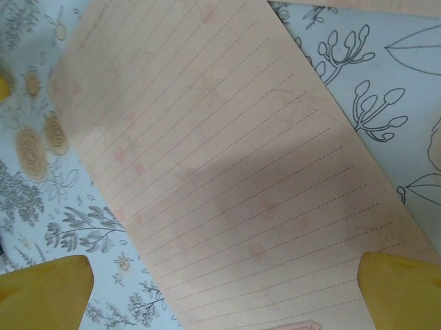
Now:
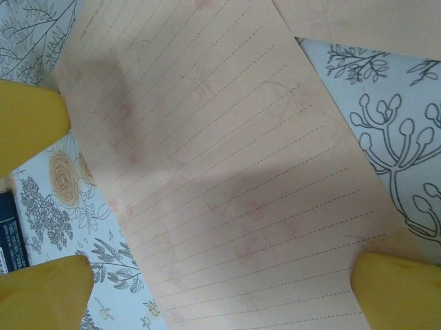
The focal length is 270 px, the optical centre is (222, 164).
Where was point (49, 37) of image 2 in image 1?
[5, 13]
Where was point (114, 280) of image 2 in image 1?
[85, 244]
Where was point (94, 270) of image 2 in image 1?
[67, 240]
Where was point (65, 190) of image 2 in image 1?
[33, 165]
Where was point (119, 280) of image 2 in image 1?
[90, 243]
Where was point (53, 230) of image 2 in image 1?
[24, 207]
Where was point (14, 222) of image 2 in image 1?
out of view
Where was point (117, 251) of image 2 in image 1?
[86, 215]
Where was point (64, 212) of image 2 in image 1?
[34, 187]
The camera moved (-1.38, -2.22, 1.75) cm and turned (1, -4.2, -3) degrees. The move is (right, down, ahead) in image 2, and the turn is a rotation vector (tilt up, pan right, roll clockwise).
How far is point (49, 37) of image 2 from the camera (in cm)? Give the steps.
Same point in image 1: (5, 13)
Lens distortion: small
With the camera's turn undone = (5, 13) rotated by (-1, 4.2, 3) degrees = (45, 17)
Shift in y = 17 − 37 = -20 px
Pixels from centre = 17 − 164 = -147 px
Depth = (focal length × move down − pixels from centre × move ahead) / shift = (270 × (-2.22) − (-147) × 1.75) / (-20) = (-599.4 − (-257.25)) / (-20) = -342.15 / (-20) = 17.1 cm
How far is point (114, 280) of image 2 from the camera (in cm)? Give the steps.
Same point in image 1: (85, 244)
Lens distortion: small
With the camera's turn undone = (85, 244) rotated by (-1, 4.2, 3) degrees = (104, 240)
Shift in y = 240 − 280 = -40 px
Pixels from centre = 240 − 164 = 76 px
Depth = (focal length × move down − pixels from centre × move ahead) / shift = (270 × (-2.22) − 76 × 1.75) / (-40) = (-599.4 − 133) / (-40) = -732.4 / (-40) = 18.3 cm
